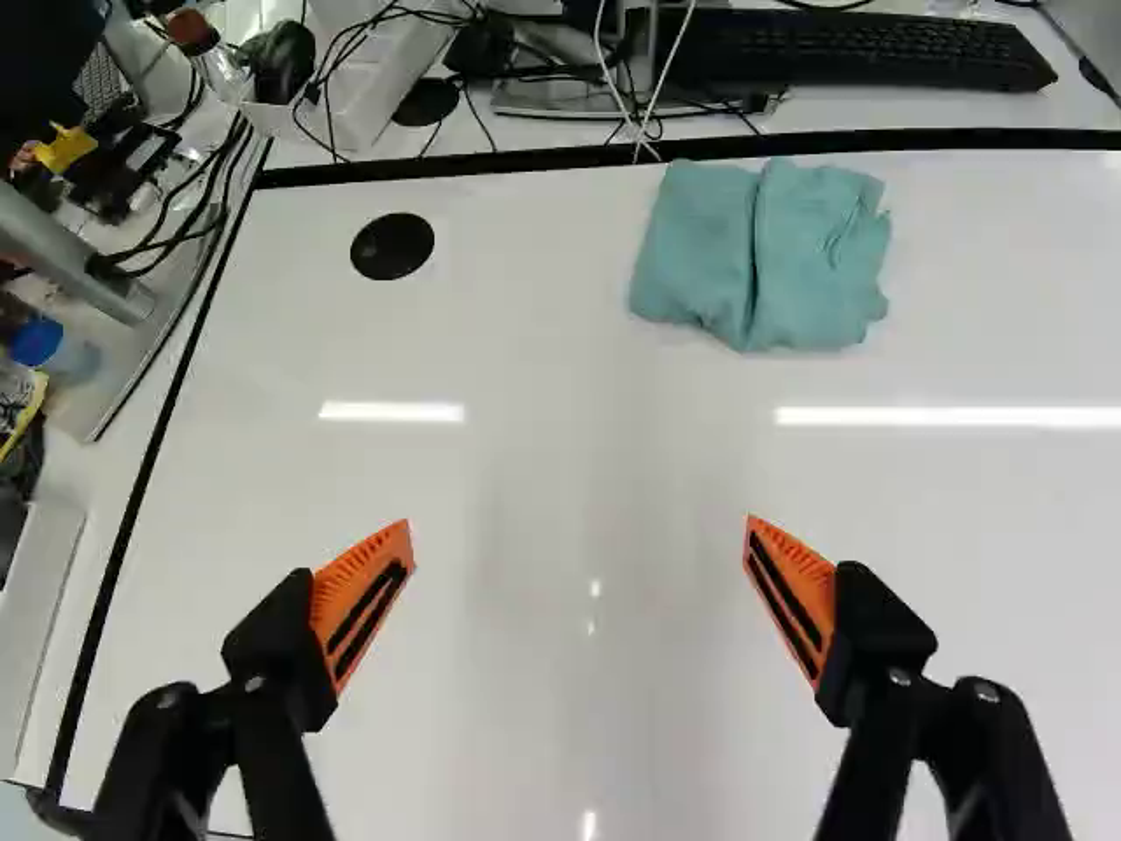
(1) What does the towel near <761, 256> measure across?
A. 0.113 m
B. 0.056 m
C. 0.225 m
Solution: C.
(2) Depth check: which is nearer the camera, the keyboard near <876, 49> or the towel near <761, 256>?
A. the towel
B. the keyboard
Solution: A.
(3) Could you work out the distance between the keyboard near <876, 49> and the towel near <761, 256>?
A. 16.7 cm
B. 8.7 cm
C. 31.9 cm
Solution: C.
